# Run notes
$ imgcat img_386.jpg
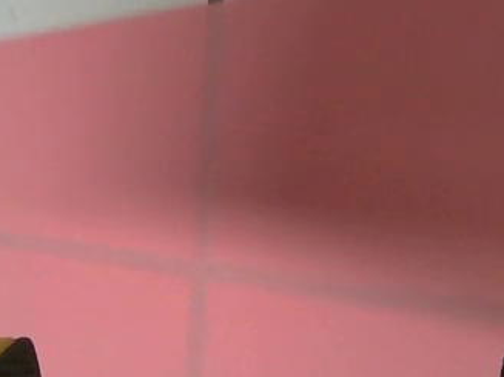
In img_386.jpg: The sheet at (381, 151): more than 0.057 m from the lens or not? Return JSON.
{"answer": true}
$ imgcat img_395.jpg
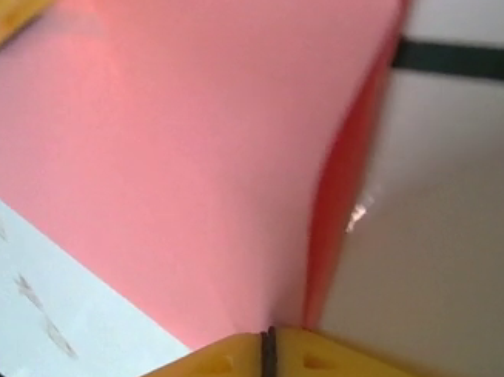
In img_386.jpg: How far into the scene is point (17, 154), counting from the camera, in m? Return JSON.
{"answer_m": 0.154}
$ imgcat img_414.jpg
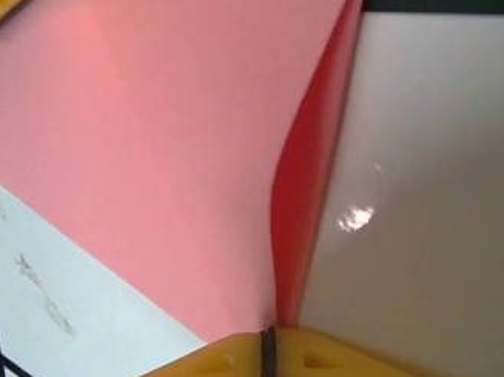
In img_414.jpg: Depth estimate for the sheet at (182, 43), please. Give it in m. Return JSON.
{"answer_m": 0.090}
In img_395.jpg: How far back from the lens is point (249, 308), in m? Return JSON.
{"answer_m": 0.098}
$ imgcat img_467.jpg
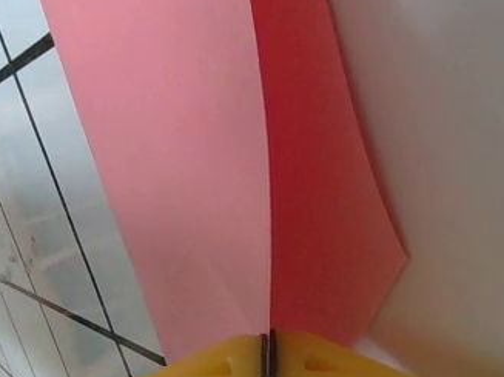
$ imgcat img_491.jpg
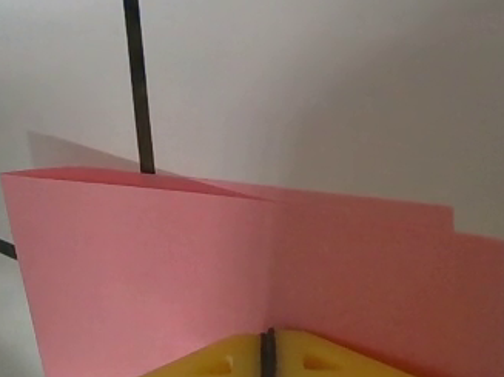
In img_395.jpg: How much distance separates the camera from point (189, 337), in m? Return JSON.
{"answer_m": 0.111}
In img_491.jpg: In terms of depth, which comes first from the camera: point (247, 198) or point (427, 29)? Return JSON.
{"answer": "point (427, 29)"}
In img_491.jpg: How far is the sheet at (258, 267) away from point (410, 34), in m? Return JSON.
{"answer_m": 0.042}
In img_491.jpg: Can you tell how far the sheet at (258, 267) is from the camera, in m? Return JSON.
{"answer_m": 0.093}
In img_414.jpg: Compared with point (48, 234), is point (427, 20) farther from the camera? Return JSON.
{"answer": false}
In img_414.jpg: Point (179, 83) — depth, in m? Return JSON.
{"answer_m": 0.094}
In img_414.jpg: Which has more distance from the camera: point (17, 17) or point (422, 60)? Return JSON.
{"answer": "point (17, 17)"}
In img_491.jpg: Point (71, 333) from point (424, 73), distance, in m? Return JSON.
{"answer_m": 0.097}
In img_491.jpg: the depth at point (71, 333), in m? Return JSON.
{"answer_m": 0.133}
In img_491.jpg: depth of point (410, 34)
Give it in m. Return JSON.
{"answer_m": 0.068}
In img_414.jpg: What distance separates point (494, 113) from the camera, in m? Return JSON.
{"answer_m": 0.064}
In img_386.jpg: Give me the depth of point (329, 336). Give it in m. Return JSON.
{"answer_m": 0.134}
